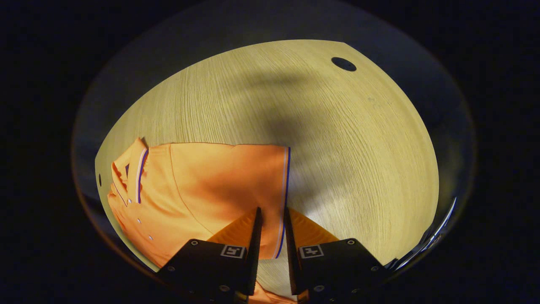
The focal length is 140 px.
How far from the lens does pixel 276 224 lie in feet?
0.449

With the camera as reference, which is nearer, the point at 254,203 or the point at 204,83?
the point at 254,203

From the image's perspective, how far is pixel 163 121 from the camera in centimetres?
17.3

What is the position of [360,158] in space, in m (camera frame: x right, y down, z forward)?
(0.112, 0.004, 0.144)

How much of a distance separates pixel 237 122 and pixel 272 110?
0.047 metres

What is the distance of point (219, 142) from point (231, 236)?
12.1cm

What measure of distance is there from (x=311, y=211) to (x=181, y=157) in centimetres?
18.3

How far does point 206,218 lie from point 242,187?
2.75 inches

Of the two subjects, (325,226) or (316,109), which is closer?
(325,226)

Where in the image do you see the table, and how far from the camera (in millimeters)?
[358,147], 147 millimeters

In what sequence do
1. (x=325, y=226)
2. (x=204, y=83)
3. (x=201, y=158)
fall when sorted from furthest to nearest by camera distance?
(x=204, y=83) > (x=201, y=158) > (x=325, y=226)

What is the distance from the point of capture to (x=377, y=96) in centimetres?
16.1

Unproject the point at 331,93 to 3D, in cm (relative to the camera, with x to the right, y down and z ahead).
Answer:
(8.9, -10.4, 16.4)

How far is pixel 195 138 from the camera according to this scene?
162 mm

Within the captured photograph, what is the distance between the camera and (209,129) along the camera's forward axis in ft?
0.535

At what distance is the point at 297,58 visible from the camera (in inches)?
7.21

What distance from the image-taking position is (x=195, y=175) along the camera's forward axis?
5.98 inches

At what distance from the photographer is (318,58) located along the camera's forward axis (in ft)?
0.597
